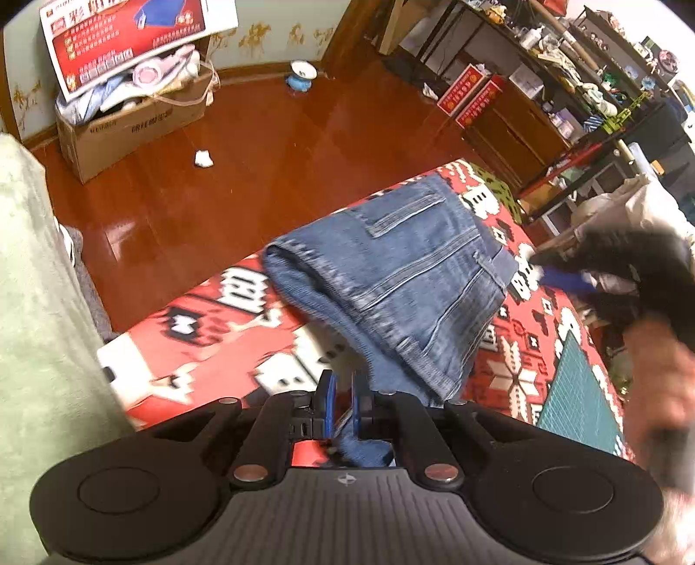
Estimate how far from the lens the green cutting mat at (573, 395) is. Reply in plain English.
From where the picture was taken, the green cutting mat at (573, 395) is about 36.5 cm away.
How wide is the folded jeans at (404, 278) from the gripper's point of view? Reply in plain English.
The folded jeans at (404, 278) has a width of 16.5 cm.
